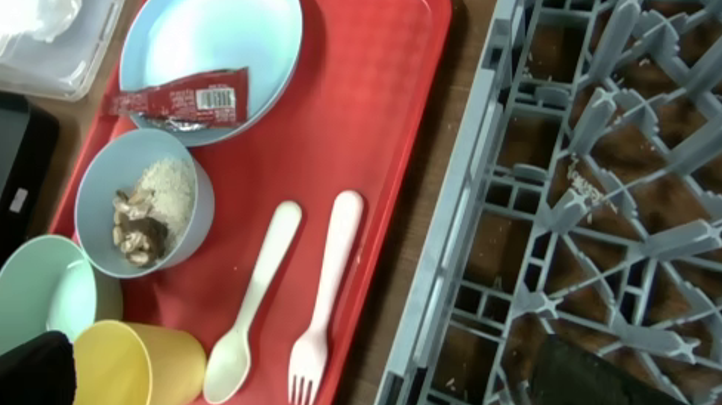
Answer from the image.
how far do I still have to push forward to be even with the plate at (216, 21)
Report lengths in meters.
Around 0.389 m
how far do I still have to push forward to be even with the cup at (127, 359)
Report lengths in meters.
Around 0.193 m
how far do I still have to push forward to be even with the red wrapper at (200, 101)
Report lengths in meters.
Around 0.322 m
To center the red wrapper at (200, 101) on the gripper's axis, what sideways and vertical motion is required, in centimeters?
8.8 cm left / 3.5 cm down
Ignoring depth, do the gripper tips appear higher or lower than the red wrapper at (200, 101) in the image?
Lower
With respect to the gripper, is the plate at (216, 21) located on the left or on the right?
Left
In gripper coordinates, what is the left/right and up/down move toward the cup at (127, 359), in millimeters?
130 mm left / 195 mm down
